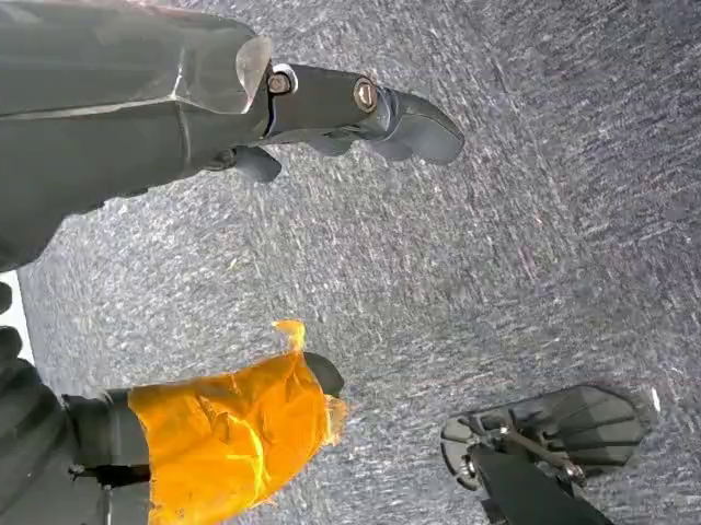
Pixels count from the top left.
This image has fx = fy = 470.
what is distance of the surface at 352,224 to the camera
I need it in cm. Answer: 70.4 centimetres.
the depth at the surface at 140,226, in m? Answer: 0.959 metres.
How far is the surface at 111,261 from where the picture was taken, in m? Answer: 1.027 metres.
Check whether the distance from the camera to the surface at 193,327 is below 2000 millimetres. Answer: Yes.
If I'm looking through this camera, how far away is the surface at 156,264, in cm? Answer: 94.6 centimetres.
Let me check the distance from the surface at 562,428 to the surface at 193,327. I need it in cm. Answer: 65.3 centimetres.
